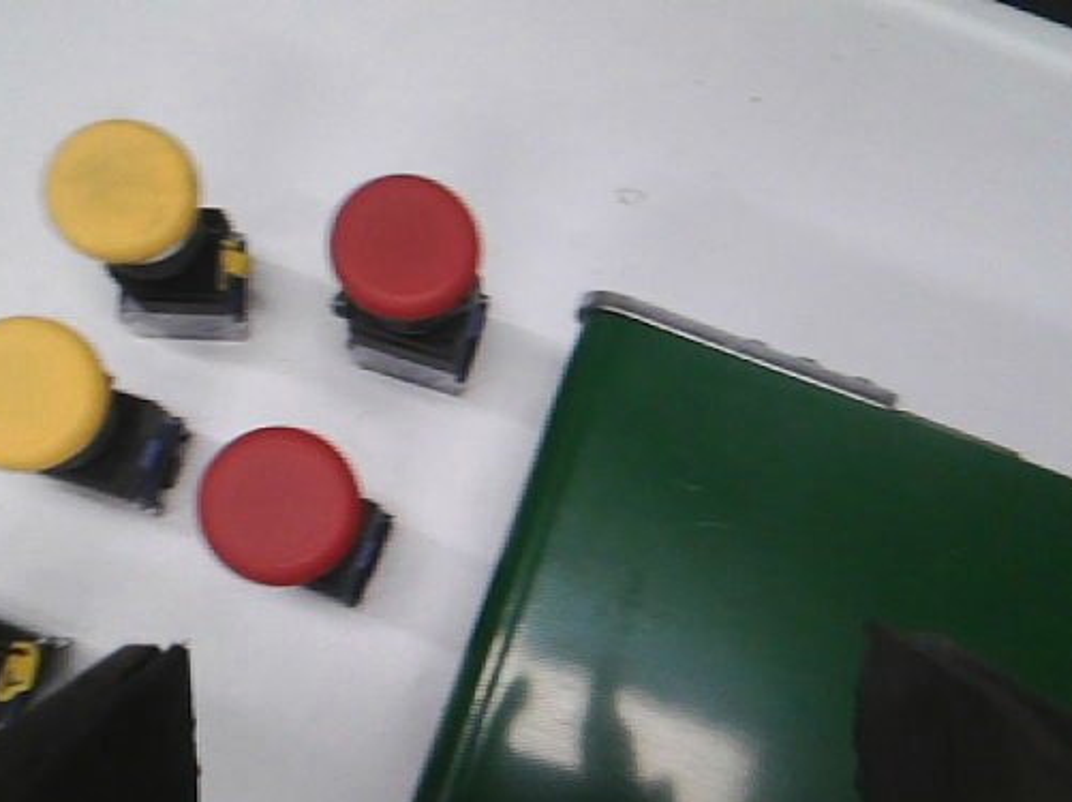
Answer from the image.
Side to side, the width of the yellow button located at (120, 180) is about 3.6 centimetres.
The scene depth at the yellow button located at (120, 180) is 25.9 centimetres.
